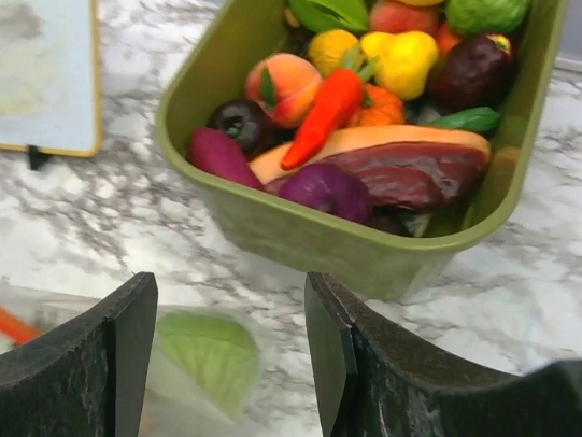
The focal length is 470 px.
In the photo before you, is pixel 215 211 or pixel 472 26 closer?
pixel 215 211

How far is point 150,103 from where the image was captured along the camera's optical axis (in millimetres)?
598

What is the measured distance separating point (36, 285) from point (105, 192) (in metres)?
0.13

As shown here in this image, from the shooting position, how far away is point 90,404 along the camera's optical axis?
0.270 ft

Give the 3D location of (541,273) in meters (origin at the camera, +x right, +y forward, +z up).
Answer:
(0.240, 0.466, -0.054)

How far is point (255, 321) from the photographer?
454 millimetres

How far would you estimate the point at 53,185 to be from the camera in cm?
54.3

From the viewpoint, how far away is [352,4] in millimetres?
521

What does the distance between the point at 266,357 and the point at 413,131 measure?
249 mm

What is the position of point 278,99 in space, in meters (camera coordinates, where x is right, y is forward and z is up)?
(-0.013, 0.446, 0.113)

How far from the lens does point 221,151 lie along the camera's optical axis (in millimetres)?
387

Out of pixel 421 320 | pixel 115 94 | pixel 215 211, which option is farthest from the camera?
pixel 115 94

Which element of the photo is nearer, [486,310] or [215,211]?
[215,211]

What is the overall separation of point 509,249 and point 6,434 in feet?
1.62

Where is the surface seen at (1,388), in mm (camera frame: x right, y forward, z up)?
(-40, 61, -23)

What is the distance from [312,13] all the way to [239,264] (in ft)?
0.94

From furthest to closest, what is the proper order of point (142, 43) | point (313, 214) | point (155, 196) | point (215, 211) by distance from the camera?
point (142, 43), point (155, 196), point (215, 211), point (313, 214)

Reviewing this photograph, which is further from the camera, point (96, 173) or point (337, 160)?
point (96, 173)

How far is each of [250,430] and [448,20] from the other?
44.9 cm

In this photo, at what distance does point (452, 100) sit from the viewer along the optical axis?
47.8cm

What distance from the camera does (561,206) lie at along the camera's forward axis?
0.50m

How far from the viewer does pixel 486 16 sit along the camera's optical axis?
46.3 cm

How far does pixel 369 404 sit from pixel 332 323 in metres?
0.03
